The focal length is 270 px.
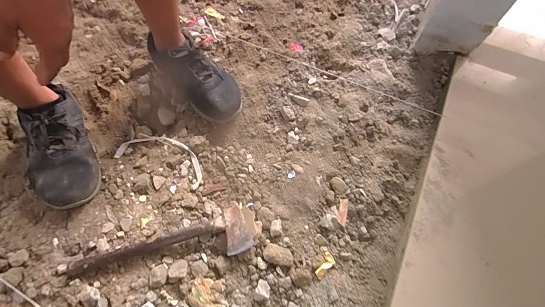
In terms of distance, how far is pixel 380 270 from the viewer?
45.7cm

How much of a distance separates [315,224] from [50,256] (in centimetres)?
44.5

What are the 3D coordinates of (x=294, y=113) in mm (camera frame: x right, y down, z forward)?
(48, -85, 594)

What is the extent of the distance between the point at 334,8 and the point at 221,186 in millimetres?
590

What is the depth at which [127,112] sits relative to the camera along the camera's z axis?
23.92 inches

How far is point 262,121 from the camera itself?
1.939ft

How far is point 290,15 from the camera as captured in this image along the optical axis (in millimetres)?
757

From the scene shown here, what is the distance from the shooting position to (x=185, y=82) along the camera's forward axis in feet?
1.88

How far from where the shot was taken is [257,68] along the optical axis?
26.35 inches

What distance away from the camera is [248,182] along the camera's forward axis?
53.2 cm

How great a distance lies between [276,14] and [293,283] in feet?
2.19

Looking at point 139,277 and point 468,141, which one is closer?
point 139,277

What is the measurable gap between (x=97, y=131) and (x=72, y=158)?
111mm

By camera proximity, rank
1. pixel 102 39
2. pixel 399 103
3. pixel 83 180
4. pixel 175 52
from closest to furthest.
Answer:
pixel 83 180, pixel 175 52, pixel 399 103, pixel 102 39

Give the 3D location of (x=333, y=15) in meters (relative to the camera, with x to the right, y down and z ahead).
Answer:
(0.165, -0.374, 0.745)

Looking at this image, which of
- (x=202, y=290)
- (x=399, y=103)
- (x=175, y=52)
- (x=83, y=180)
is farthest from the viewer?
(x=399, y=103)

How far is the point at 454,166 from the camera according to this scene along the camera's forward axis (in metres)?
0.49

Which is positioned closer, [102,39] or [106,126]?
[106,126]

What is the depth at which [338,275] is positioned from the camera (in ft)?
1.48

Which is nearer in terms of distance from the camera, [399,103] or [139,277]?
[139,277]

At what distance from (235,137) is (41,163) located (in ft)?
1.13

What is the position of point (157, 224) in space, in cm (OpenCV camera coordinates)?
(-20.4, 12.6, 48.6)

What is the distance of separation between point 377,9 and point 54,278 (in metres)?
0.92
